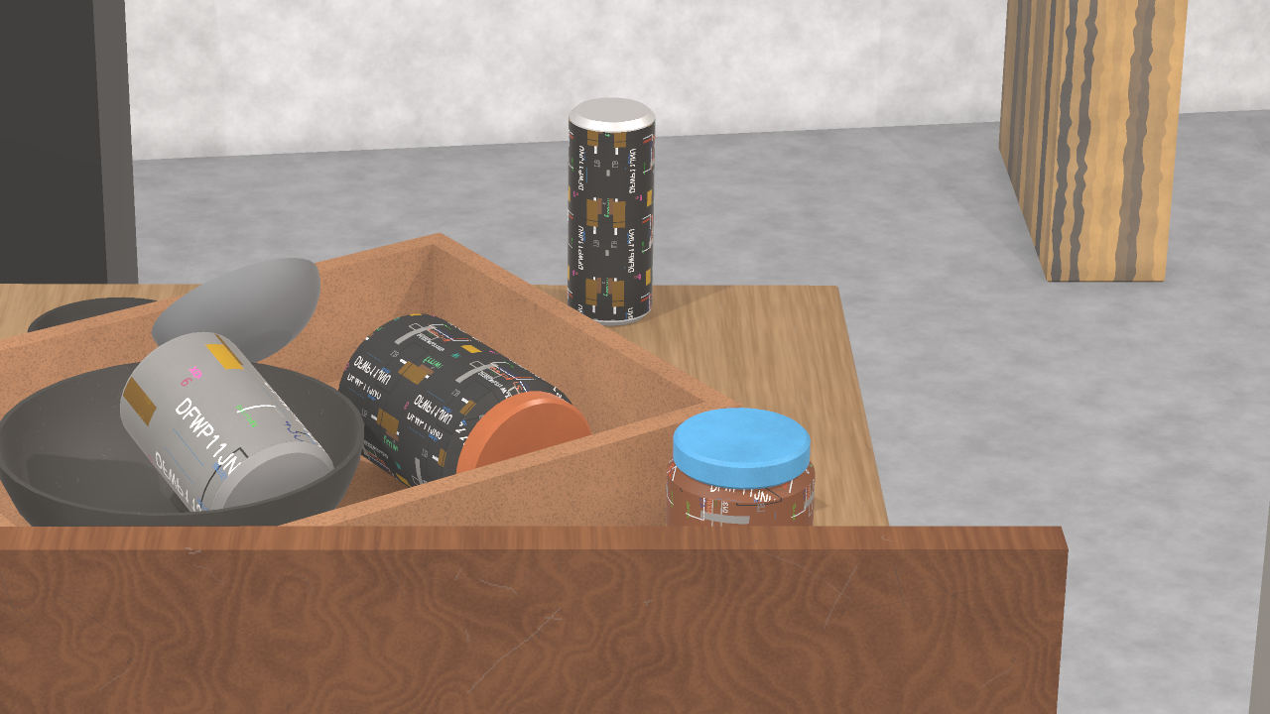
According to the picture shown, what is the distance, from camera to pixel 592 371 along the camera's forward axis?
192.6 centimetres

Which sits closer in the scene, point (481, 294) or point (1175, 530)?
point (481, 294)

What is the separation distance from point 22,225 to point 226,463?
2251 mm

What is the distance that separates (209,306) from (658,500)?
0.27 meters

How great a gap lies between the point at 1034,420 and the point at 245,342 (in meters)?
2.41

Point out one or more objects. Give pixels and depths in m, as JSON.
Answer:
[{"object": "jar", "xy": [448, 402], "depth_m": 1.819}]

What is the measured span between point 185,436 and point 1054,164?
9.443ft

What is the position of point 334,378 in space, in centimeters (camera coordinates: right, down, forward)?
(-17.8, 1.3, 203.1)

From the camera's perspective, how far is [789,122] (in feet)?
16.79

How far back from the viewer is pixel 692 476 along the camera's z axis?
173.1 cm

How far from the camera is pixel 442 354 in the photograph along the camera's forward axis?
1.85 m

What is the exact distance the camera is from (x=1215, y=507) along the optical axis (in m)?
3.98

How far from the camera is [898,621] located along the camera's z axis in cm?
133.2

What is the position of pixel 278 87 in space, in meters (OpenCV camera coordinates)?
(-0.518, -0.391, 4.964)

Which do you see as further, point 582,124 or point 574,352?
point 582,124

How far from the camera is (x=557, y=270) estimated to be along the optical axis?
15.125 feet

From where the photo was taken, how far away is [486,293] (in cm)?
200.2

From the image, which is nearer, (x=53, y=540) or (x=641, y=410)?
(x=53, y=540)
